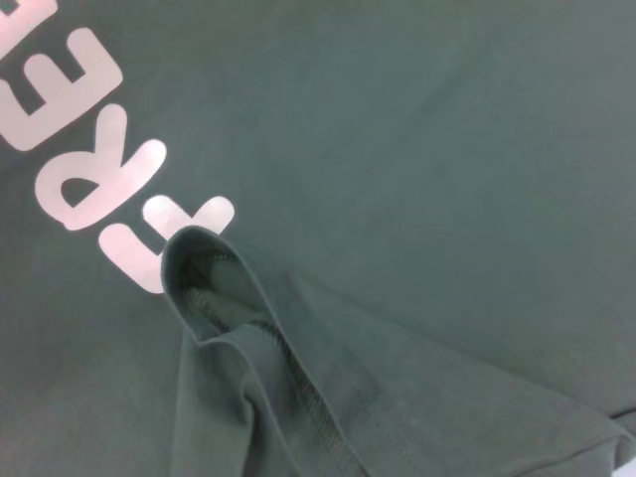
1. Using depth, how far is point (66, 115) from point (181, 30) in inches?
2.5 inches.
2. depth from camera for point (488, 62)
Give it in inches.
11.1 inches.
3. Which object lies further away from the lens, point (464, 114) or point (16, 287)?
Point (464, 114).
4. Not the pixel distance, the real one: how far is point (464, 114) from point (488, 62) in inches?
1.2 inches.
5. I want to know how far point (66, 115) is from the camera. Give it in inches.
10.0 inches.
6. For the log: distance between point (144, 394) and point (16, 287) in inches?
2.5 inches.
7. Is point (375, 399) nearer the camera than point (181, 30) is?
Yep.
